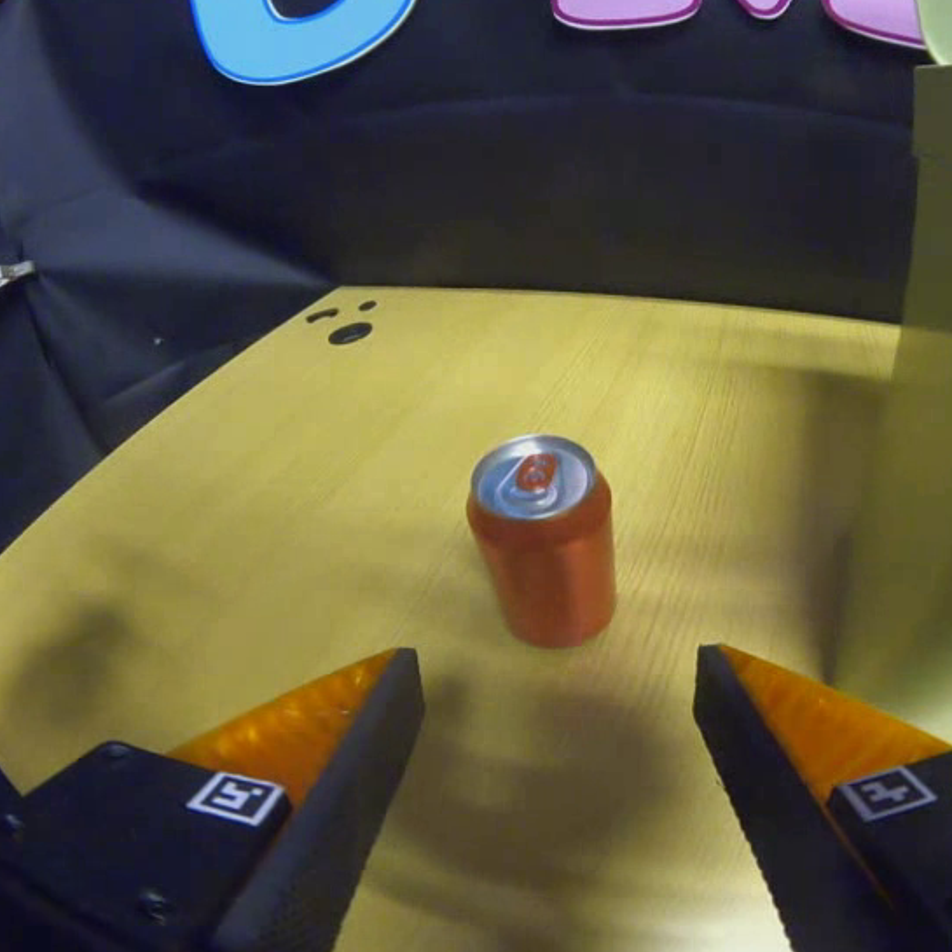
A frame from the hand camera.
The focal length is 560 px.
> I need the width of the can. Measure in inches.
2.3 in.
> quick check: the table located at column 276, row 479 or the can closer to cam?
The can.
